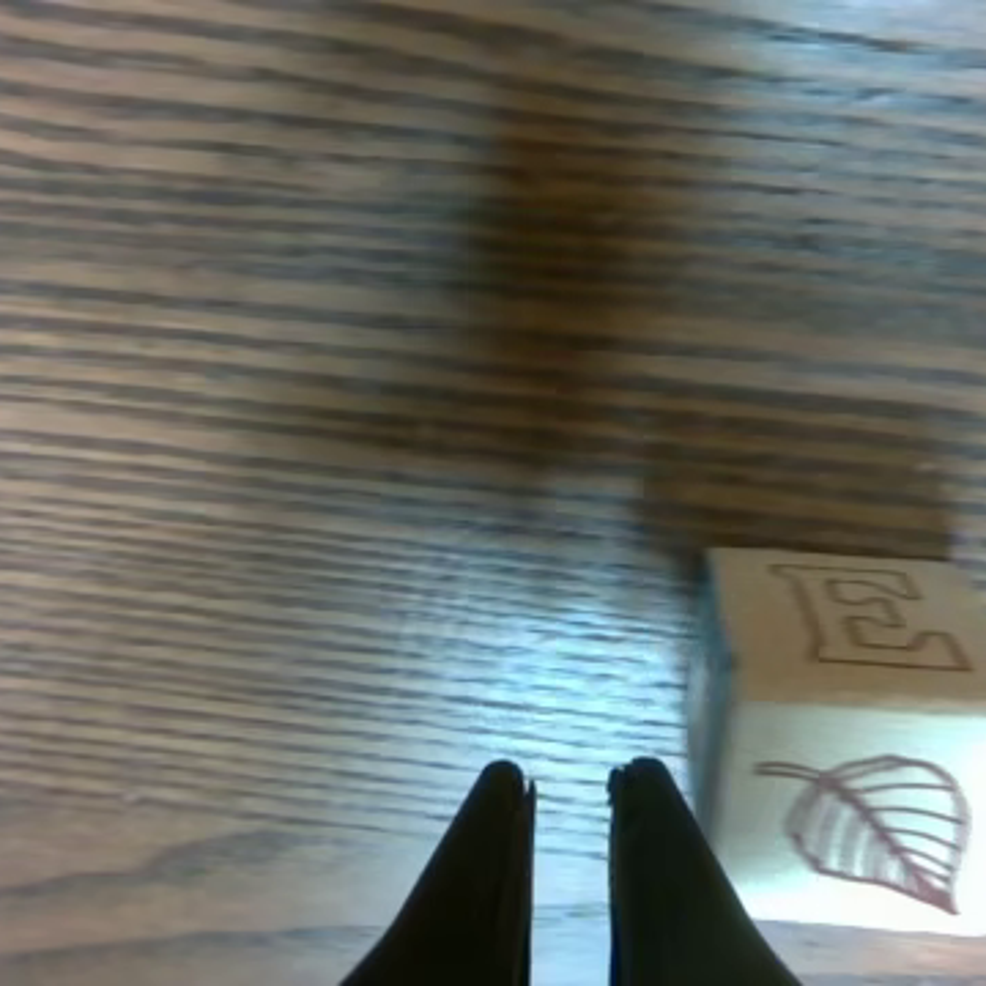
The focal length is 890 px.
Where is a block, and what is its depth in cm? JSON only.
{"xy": [869, 697], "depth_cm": 8.3}
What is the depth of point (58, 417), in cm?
10.8
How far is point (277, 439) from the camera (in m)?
0.11
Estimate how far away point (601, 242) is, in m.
0.10
